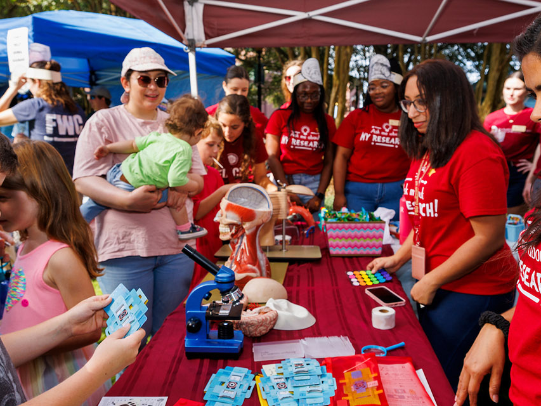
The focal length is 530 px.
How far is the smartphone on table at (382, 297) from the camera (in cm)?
215.4
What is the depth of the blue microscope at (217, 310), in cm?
167.4
